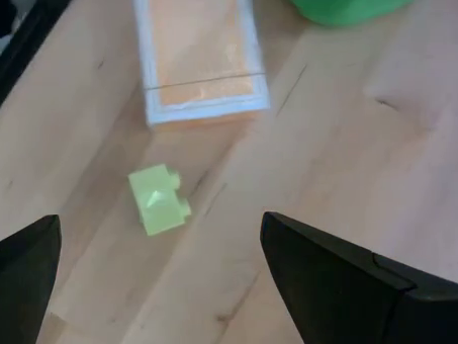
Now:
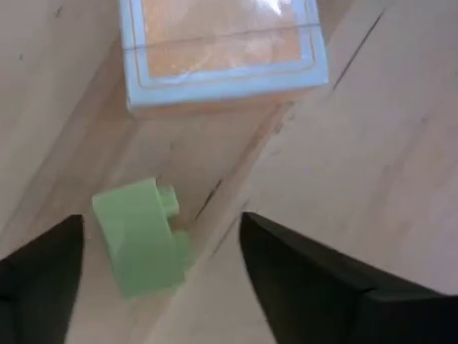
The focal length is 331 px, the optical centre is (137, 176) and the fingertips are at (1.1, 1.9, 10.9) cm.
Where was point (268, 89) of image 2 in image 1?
[233, 112]
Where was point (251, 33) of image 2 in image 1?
[223, 79]
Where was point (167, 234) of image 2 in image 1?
[174, 199]
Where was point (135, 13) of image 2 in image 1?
[152, 67]
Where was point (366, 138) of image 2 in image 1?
[298, 144]
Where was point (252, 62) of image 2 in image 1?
[224, 95]
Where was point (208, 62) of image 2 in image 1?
[197, 96]
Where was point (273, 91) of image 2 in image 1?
[237, 113]
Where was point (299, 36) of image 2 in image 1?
[252, 80]
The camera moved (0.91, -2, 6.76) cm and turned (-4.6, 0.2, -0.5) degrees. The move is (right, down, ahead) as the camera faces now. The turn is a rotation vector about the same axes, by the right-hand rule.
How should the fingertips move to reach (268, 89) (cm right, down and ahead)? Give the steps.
Match in image 1: (233, 112)
Lens distortion: small
Corrected for the turn = (233, 112) rotated by (4.6, -0.2, 0.5) degrees = (234, 85)
Shift in x = 234 − 268 = -34 px
Pixels from centre = 234 − 137 = 97 px
Depth = (focal length × move right − pixels from centre × move ahead) / shift = (331 × 0.91 − 97 × 6.76) / (-34) = (301.21 − 655.72) / (-34) = -354.51 / (-34) = 10.4 cm
Right of the camera = (x − centre x) × depth / focal length = (268 − 137) × 10.4 / 331 = 4.1 cm
Down from the camera = (y − centre y) × depth / focal length = (89 − 176) × 10.4 / 331 = -2.7 cm
Offset = (right, down, depth) − fingertips = (4.1, -2.7, 10.4) − (1.1, 1.9, 10.9) = (3.0, -4.6, -0.5) cm
Would the fingertips close on that exact spot? no
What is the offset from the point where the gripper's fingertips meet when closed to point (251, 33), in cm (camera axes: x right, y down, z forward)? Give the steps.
Match in image 1: (223, 79)
Lens distortion: small
Corrected for the turn = (223, 79) rotated by (4.6, -0.2, 0.5) degrees = (225, 50)
Shift in x = 225 − 251 = -26 px
Pixels from centre = 225 − 137 = 88 px
Depth = (focal length × move right − pixels from centre × move ahead) / shift = (331 × 0.91 − 88 × 6.76) / (-26) = (301.21 − 594.88) / (-26) = -293.67 / (-26) = 11.3 cm
Right of the camera = (x − centre x) × depth / focal length = (251 − 137) × 11.3 / 331 = 3.9 cm
Down from the camera = (y − centre y) × depth / focal length = (33 − 176) × 11.3 / 331 = -4.9 cm
Offset = (right, down, depth) − fingertips = (3.9, -4.9, 11.3) − (1.1, 1.9, 10.9) = (2.8, -6.8, 0.4) cm
Would the fingertips close on that exact spot? no
